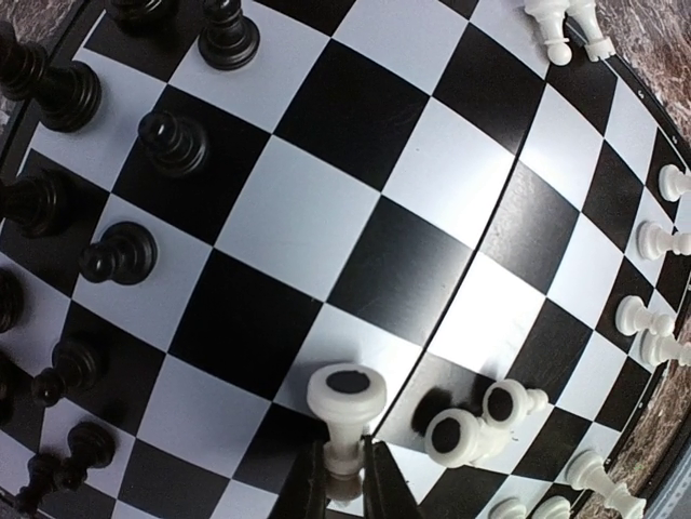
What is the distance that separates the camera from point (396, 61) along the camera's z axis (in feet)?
0.297

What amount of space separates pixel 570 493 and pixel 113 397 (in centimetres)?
19.1

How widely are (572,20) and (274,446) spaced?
7.02 inches

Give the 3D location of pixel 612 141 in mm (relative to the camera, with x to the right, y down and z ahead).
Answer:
(103, -44, 106)

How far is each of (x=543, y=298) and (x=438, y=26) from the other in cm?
9.0

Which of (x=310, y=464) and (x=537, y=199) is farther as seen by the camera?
(x=537, y=199)

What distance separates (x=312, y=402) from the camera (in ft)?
0.268

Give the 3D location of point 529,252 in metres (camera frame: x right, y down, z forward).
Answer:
(0.060, -0.003, 0.104)

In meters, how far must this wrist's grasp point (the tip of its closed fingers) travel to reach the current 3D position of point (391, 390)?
0.023

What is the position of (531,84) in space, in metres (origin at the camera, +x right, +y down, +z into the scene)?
(0.062, -0.056, 0.098)

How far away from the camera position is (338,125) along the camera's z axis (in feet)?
0.296

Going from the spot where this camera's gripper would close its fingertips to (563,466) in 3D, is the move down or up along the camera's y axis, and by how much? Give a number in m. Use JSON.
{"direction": "down", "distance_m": 0.034}

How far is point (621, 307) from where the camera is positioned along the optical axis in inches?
4.44

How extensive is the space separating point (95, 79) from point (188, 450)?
106 millimetres

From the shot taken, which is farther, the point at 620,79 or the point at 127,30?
the point at 620,79

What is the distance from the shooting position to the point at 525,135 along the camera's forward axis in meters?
0.099

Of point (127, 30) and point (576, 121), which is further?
point (576, 121)

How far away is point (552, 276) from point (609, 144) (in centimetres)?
5.7

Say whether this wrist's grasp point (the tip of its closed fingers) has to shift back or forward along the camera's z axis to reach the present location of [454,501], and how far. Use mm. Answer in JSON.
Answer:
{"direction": "forward", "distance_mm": 20}

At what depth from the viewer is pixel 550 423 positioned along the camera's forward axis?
11.5cm

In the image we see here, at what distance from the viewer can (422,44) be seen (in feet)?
0.299

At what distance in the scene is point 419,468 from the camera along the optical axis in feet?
0.352

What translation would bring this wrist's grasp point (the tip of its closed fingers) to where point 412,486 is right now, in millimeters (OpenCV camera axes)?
(24, 22, 16)

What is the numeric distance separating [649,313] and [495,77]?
0.338 feet

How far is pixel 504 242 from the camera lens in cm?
10.2
